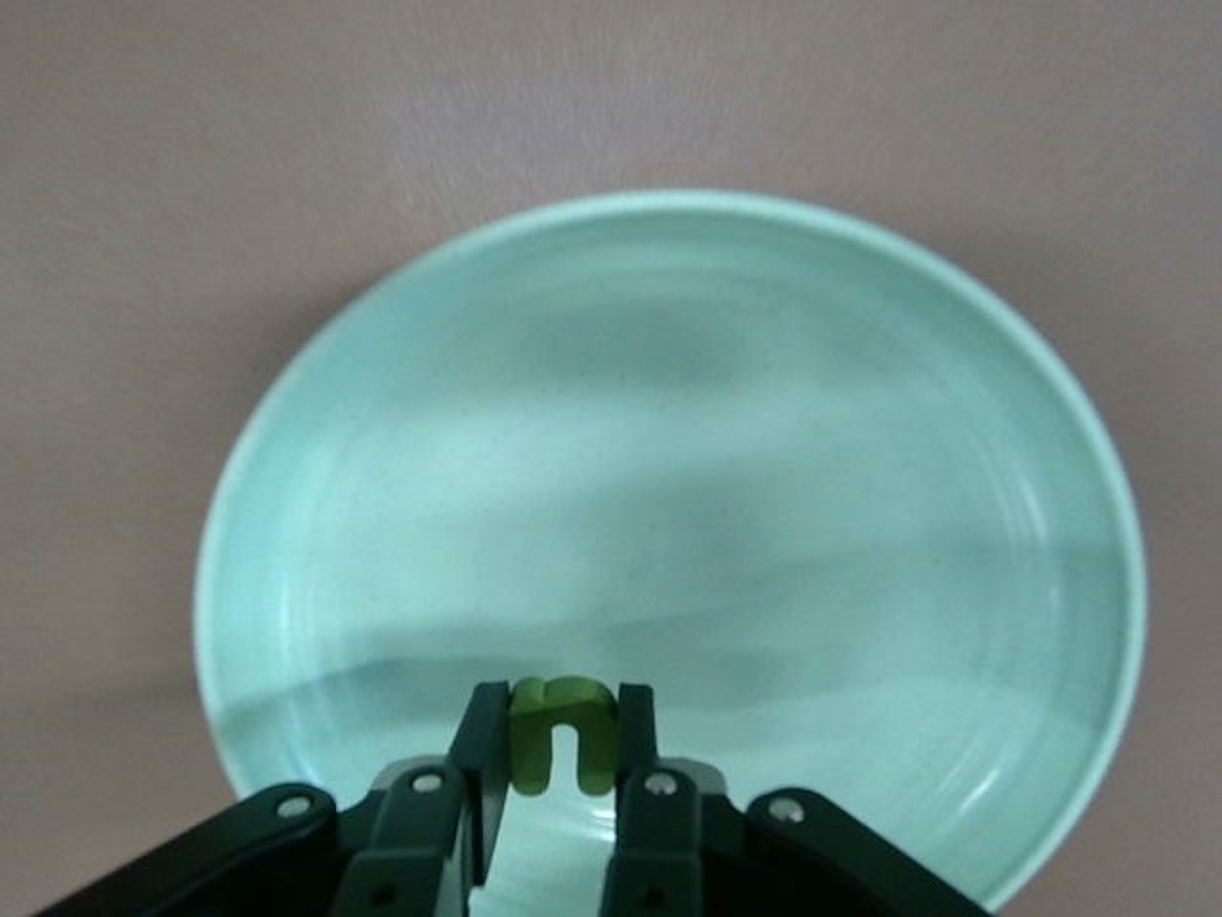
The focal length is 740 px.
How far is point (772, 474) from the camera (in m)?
0.165
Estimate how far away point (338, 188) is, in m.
0.152
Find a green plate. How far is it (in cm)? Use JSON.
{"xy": [724, 459], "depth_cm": 16.4}
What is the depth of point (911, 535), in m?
0.167
